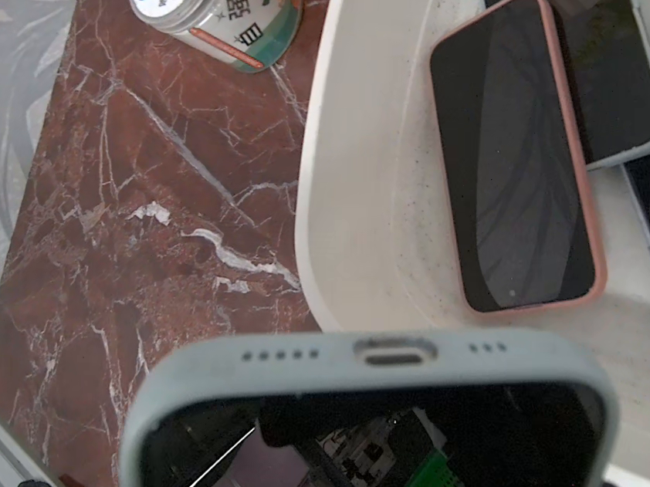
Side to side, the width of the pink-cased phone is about 7.4cm.
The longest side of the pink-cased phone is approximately 14.6cm.
